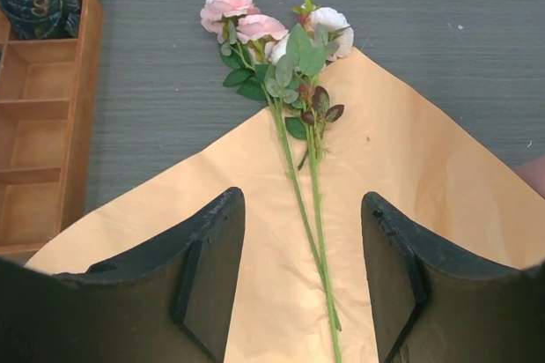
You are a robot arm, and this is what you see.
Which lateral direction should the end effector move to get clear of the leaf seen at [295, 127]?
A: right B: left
A

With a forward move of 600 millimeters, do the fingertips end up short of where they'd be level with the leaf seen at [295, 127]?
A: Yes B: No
B

